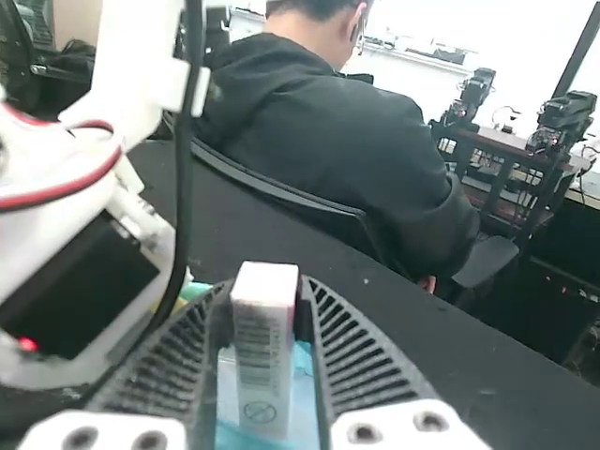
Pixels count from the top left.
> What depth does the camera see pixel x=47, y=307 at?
Depth: 4.0 inches.
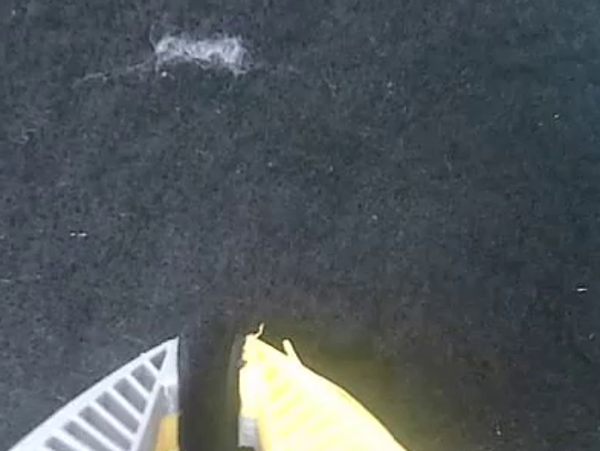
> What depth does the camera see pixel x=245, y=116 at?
Depth: 5.5 inches.
